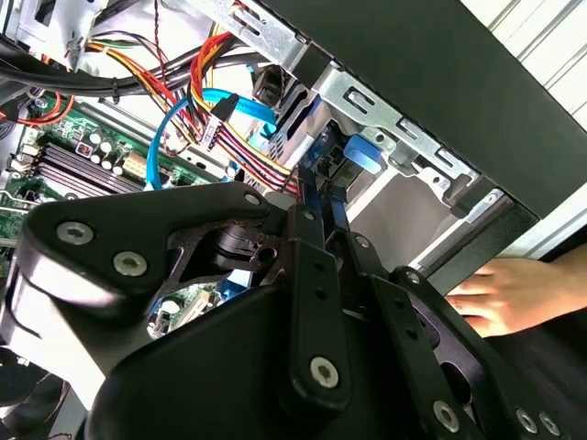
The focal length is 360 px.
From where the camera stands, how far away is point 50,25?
207 millimetres

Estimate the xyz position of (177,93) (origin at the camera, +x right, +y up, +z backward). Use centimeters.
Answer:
(-7.3, 7.9, -23.0)

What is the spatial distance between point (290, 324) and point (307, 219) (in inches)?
2.05

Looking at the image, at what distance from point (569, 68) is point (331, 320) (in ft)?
1.164

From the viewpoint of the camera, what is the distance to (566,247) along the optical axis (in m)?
0.434

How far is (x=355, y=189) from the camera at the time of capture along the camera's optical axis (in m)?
0.178

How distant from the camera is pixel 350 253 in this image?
4.62 inches

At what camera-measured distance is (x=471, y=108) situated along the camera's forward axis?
13.4 centimetres

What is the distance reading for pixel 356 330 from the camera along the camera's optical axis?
89 mm

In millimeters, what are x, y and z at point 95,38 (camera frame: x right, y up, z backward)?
(-132, 122, -242)

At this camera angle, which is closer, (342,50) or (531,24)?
(342,50)

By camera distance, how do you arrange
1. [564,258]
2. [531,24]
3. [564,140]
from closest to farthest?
[564,140], [531,24], [564,258]

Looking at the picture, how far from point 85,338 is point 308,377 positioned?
40mm

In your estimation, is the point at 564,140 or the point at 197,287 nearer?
the point at 564,140

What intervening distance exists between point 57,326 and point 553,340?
575 millimetres

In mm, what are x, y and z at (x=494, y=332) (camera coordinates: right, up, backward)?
(231, -130, -410)

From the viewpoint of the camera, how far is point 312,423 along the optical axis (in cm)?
6.0

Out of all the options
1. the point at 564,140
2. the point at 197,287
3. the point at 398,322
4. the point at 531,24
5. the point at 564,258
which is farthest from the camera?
the point at 564,258

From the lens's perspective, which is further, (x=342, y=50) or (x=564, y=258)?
(x=564, y=258)

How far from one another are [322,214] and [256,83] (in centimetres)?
16.1

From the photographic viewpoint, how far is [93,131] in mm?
289

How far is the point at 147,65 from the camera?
26.6 centimetres

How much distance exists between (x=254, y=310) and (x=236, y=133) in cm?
9.9
